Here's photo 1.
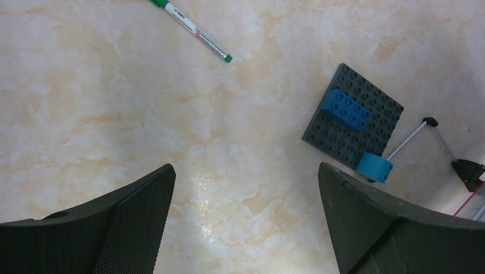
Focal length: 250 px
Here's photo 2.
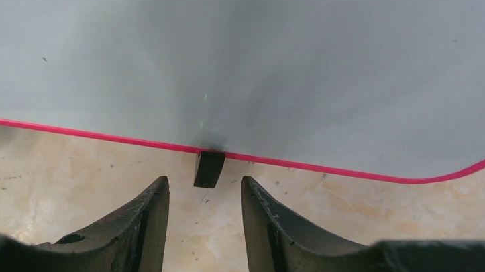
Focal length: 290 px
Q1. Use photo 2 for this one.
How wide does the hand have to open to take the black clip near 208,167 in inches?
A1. 0.6

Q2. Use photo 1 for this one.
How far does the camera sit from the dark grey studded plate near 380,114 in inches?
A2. 14.6

